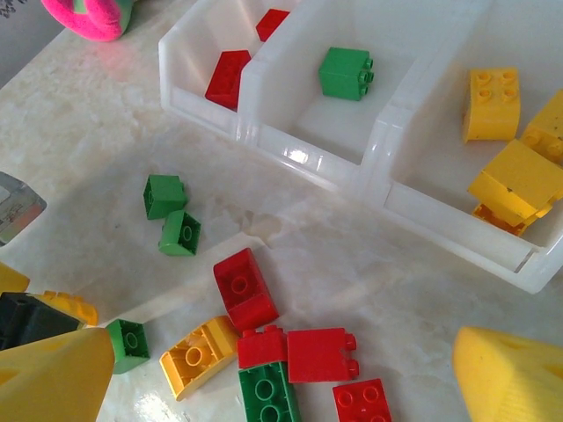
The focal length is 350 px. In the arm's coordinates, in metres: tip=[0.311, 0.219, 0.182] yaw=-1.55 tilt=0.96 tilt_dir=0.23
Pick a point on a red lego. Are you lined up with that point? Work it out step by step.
Red lego: pixel (318, 352)
Spot straight below the gripper: (345, 372)
Error right in the picture ≈ -0.017 m
Error up in the picture ≈ 0.012 m
Picture right, in the arm's axes = (cos(yaw), sin(yaw)) = (cos(-1.55), sin(-1.55)) = (0.021, -1.000)
Picture up, in the arm's axes = (-sin(yaw), cos(yaw)) = (1.000, 0.021)
Move = error right · picture right + error up · picture up = -0.017 · (0.021, -1.000) + 0.012 · (1.000, 0.021) = (0.012, 0.017) m
Target = tip + move = (0.311, 0.219) + (0.012, 0.017) = (0.323, 0.236) m
Distance to move = √(0.012² + 0.017²) = 0.021 m
Lined up (within 0.02 m)? 0.021 ≥ 0.02, so no
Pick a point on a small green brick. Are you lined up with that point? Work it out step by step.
Small green brick: pixel (129, 345)
Spot straight below the gripper: (345, 372)
Error right in the picture ≈ -0.169 m
Error up in the picture ≈ 0.023 m
Picture right, in the arm's axes = (cos(yaw), sin(yaw)) = (cos(-1.55), sin(-1.55)) = (0.021, -1.000)
Picture up, in the arm's axes = (-sin(yaw), cos(yaw)) = (1.000, 0.021)
Move = error right · picture right + error up · picture up = -0.169 · (0.021, -1.000) + 0.023 · (1.000, 0.021) = (0.019, 0.169) m
Target = tip + move = (0.311, 0.219) + (0.019, 0.169) = (0.330, 0.388) m
Distance to move = √(0.019² + 0.169²) = 0.170 m
Lined up (within 0.02 m)? 0.170 ≥ 0.02, so no
